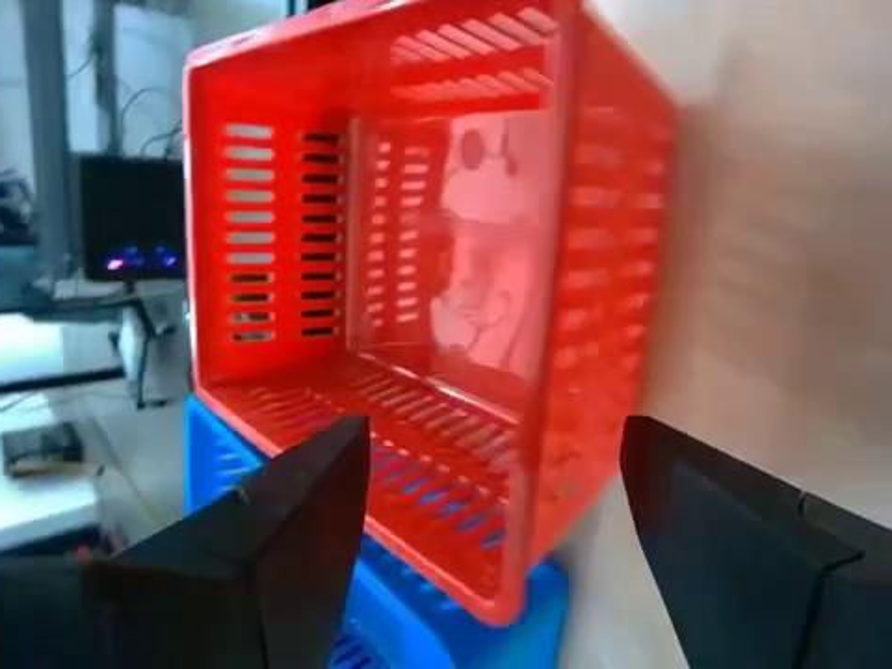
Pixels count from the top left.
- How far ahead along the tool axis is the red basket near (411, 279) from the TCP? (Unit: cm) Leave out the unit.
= 10.2
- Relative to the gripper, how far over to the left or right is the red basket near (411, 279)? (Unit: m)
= left: 0.025
